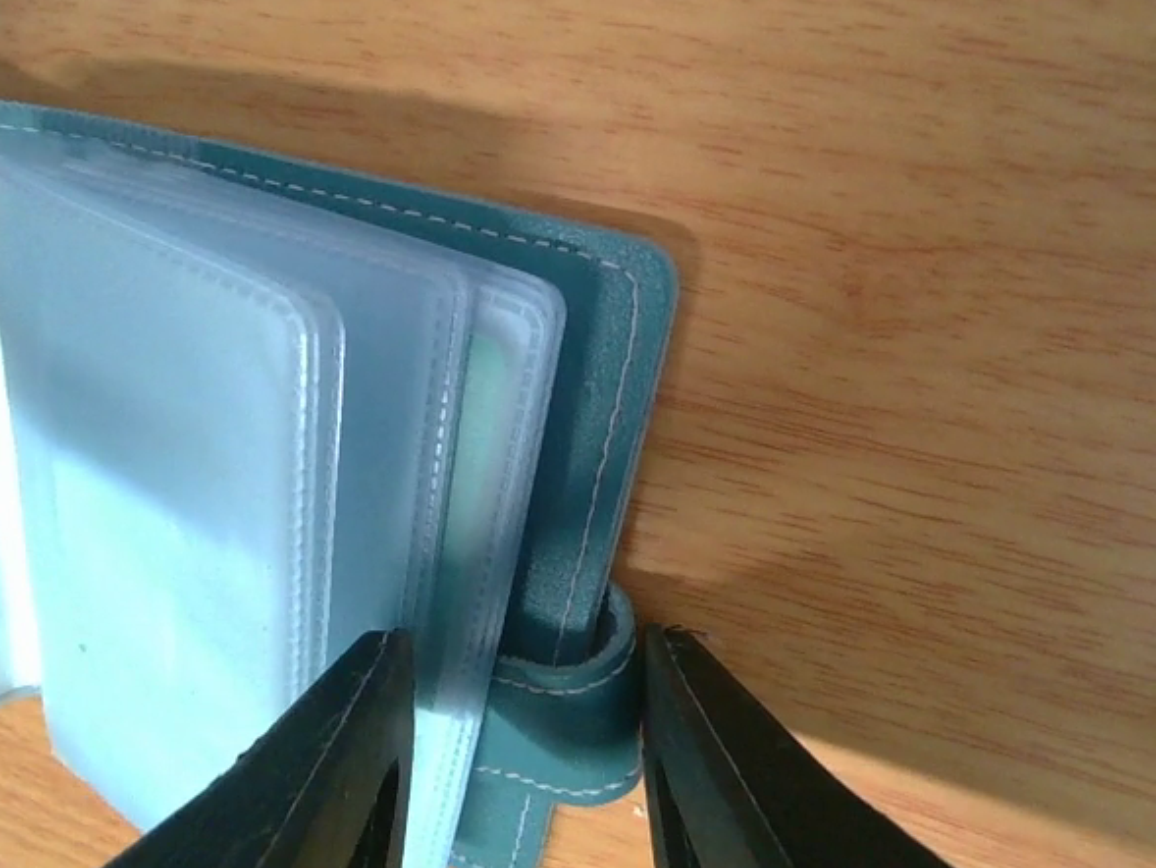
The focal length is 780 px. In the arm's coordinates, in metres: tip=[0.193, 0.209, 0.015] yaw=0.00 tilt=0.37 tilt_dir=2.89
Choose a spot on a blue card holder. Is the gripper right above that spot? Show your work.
Blue card holder: pixel (556, 745)
Spot straight below the gripper: (527, 670)
Gap right in the image ≈ 0.006 m
Gap up in the image ≈ -0.003 m
Image right, in the arm's axes = (cos(yaw), sin(yaw)) = (cos(0.00), sin(0.00)) = (1.000, 0.000)
Image up, in the arm's axes = (-sin(yaw), cos(yaw)) = (0.000, 1.000)
Move = gap right × image right + gap up × image up = 0.006 × (1.000, 0.000) + (-0.003) × (0.000, 1.000) = (0.006, -0.003) m
New position = tip + move = (0.193, 0.209) + (0.006, -0.003) = (0.199, 0.206) m
Distance to move = √(0.006² + (-0.003)²) = 0.007 m
Lined up (within 0.02 m)? 0.007 < 0.02, so yes
